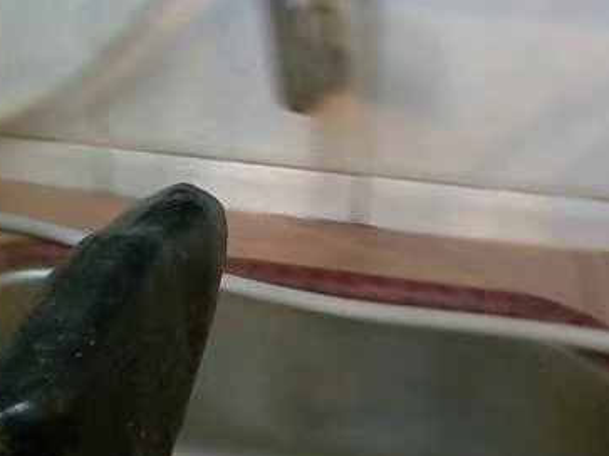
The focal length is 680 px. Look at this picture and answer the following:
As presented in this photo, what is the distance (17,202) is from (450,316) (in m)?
0.311

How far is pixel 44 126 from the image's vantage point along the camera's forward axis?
49.4 cm

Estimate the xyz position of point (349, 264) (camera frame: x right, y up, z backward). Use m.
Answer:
(0.029, -0.022, -0.420)

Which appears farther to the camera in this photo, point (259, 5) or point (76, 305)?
point (259, 5)

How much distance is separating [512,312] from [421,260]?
73 mm

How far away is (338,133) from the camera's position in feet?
1.450

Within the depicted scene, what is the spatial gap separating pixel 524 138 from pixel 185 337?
1.205 feet

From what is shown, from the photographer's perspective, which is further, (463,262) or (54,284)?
(463,262)

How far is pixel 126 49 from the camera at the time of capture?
452mm

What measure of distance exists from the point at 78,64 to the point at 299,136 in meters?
0.159

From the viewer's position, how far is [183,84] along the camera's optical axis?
0.453m

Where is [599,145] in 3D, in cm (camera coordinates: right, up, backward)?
(18.5, 5.2, -40.2)

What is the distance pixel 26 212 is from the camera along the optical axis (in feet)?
1.566

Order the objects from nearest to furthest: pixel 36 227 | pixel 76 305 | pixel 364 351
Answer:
pixel 76 305, pixel 364 351, pixel 36 227

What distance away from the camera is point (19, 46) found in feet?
1.548

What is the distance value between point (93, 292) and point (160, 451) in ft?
0.075

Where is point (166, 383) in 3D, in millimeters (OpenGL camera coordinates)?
(-15, -18, -81)

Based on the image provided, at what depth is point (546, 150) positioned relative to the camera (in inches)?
16.21

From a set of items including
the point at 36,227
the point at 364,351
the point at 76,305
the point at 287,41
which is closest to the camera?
the point at 76,305

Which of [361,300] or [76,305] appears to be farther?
[361,300]

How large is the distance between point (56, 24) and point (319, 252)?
23.3 cm

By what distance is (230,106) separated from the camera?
1.483 feet

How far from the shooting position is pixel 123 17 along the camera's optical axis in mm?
444
